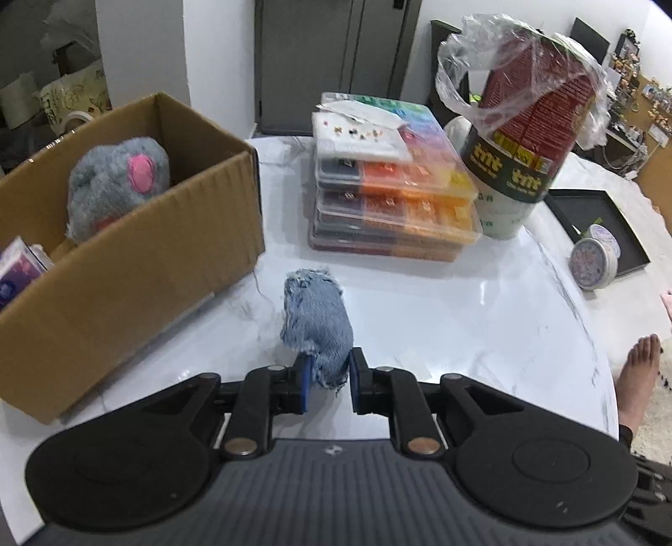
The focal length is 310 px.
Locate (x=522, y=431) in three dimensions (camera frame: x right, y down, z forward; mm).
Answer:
(45, 35, 58)

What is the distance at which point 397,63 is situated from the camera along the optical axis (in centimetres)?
132.0

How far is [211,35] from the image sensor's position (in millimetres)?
652

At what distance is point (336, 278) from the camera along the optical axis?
235mm

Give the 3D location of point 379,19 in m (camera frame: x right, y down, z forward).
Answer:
(0.228, -1.284, 1.125)

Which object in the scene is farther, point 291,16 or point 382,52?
point 382,52

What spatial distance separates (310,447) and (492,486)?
3.9 centimetres

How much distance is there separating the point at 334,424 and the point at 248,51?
1.577m

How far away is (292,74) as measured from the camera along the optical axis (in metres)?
1.394

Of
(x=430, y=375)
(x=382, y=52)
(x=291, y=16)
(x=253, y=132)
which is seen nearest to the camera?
(x=430, y=375)

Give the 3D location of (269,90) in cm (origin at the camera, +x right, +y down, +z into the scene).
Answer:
(-34.9, -104.6, 146.7)

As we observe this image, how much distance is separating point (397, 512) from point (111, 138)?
294mm

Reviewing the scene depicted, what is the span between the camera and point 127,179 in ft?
0.527

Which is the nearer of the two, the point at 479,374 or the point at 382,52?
the point at 479,374

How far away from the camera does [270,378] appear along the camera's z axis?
0.323 feet

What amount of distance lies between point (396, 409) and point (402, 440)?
15 millimetres

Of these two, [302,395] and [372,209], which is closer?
[302,395]

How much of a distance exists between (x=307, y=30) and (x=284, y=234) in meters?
1.523

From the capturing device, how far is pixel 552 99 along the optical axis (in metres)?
0.164

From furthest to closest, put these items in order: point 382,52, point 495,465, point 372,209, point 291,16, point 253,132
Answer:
point 253,132 > point 382,52 > point 291,16 > point 372,209 > point 495,465

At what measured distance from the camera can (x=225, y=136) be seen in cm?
16.1

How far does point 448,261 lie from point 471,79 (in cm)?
169.2

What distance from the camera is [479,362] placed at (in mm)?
204
